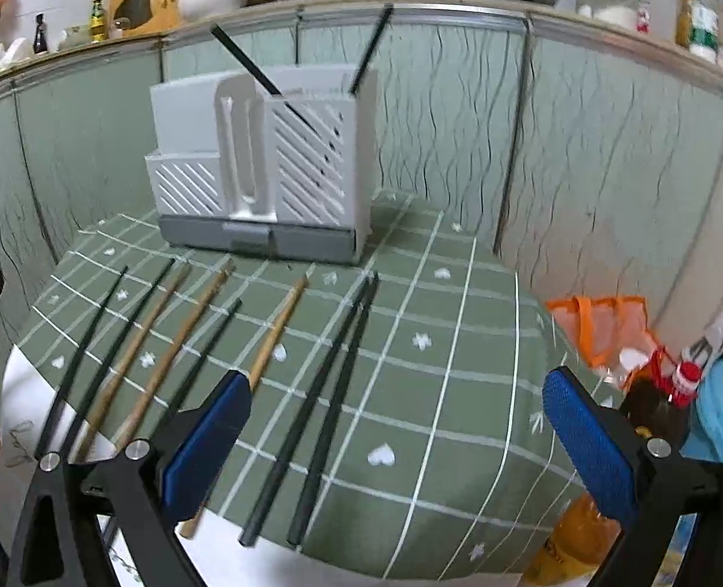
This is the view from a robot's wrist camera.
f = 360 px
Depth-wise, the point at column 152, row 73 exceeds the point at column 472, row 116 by 0.144 metres.
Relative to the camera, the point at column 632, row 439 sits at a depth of 0.065 metres.
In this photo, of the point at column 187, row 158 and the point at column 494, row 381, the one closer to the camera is the point at column 494, row 381.
